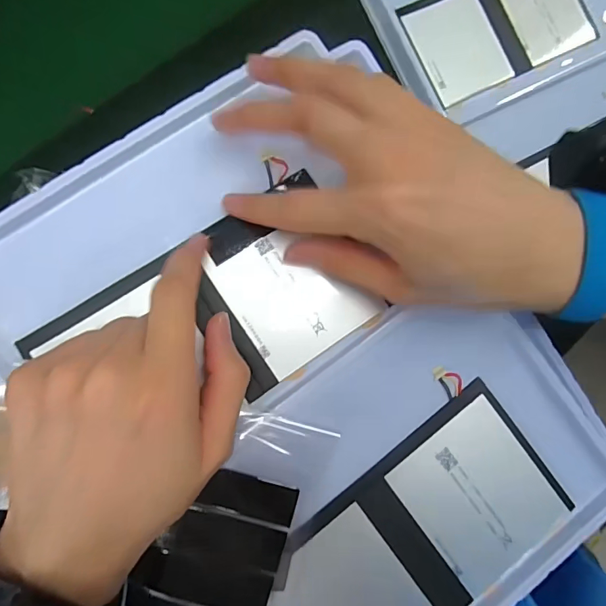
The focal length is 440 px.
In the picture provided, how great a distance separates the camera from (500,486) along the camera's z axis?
0.24 m

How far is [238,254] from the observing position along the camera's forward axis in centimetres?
23.9

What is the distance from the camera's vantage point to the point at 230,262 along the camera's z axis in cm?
23.8

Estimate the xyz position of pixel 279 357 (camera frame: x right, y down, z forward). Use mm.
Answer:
(-13, 30, 236)

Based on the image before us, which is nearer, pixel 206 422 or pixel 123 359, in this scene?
pixel 123 359

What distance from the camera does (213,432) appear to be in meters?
0.20

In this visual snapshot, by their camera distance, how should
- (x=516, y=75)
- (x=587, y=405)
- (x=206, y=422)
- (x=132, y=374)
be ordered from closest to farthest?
1. (x=132, y=374)
2. (x=206, y=422)
3. (x=587, y=405)
4. (x=516, y=75)

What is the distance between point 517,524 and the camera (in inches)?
9.32

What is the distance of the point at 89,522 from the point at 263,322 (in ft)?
0.39

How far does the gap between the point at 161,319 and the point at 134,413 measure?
40mm

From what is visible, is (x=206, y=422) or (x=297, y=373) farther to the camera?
(x=297, y=373)

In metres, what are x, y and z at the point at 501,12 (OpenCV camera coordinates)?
(0.175, -0.255, 0.385)

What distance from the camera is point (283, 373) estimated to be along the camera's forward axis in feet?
0.77

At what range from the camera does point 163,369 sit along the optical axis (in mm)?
178

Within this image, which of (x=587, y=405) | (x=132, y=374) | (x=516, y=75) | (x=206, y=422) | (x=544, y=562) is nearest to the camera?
(x=132, y=374)

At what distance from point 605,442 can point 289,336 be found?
0.647ft

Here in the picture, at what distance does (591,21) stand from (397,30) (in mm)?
197

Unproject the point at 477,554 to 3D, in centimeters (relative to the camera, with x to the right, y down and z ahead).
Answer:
(9.6, 13.8, 23.3)

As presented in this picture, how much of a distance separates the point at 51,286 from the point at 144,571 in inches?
5.97

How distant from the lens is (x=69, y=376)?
170 mm

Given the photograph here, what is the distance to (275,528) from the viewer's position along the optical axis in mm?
219

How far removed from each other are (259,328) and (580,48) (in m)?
0.40
